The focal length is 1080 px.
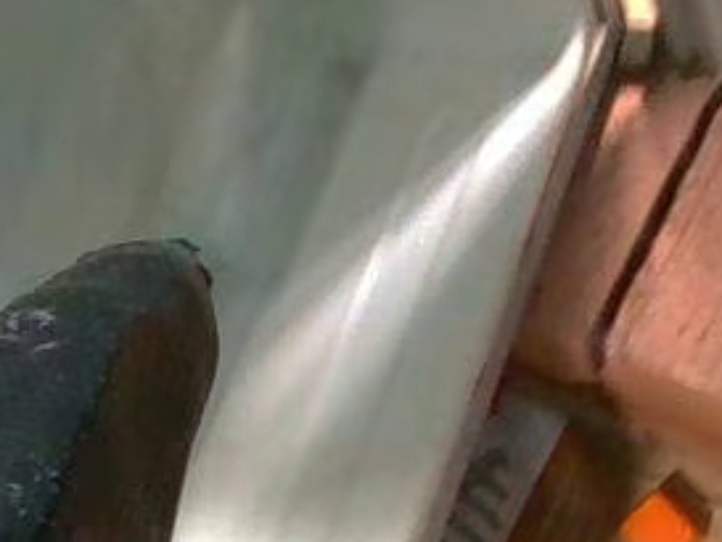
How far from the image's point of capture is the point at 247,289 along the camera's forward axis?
1.362 ft

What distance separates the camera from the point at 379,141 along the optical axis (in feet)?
1.386

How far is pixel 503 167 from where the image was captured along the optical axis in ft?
1.319

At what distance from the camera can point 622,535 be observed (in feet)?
1.829

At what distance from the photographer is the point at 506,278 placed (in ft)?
1.277

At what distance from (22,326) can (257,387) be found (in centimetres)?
32.7

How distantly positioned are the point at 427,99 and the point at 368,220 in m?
0.054

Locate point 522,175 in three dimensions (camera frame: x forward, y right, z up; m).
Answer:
(0.399, 0.060, 0.036)

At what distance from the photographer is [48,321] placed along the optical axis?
7.6 cm

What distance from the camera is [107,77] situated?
1.168 feet

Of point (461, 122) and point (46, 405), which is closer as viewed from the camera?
point (46, 405)

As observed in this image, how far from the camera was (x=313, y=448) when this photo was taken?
0.386 m

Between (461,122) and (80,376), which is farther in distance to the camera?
(461,122)

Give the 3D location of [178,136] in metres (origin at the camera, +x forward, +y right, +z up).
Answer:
(0.388, -0.065, 0.048)

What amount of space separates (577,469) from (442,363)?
0.225m

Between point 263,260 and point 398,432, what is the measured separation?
0.286 feet

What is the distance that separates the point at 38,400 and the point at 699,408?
39.0cm

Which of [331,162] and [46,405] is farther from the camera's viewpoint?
[331,162]

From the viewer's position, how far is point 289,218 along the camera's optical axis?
421 mm

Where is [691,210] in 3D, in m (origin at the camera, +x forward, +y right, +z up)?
(0.413, 0.128, 0.024)

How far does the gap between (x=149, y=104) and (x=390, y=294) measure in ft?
0.357
